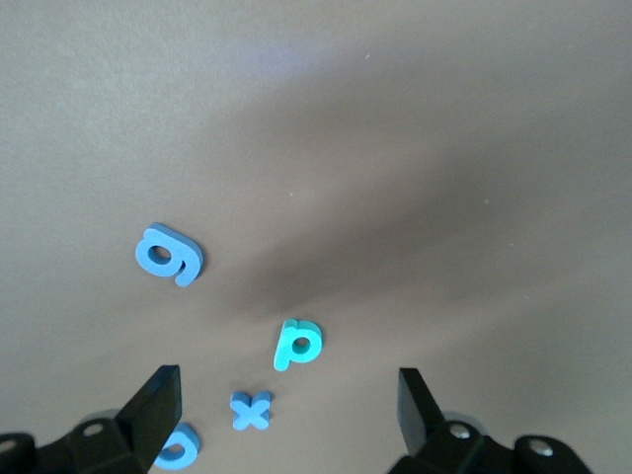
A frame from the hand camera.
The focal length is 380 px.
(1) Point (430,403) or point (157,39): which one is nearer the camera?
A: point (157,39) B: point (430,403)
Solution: B: point (430,403)
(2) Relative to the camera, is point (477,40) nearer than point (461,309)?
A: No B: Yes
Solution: B: Yes
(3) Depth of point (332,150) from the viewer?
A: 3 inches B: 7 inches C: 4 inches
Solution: B: 7 inches
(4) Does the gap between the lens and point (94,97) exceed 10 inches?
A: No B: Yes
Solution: A: No
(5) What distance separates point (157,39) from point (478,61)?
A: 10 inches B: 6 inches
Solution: B: 6 inches
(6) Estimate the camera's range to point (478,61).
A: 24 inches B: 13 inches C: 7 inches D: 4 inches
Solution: C: 7 inches
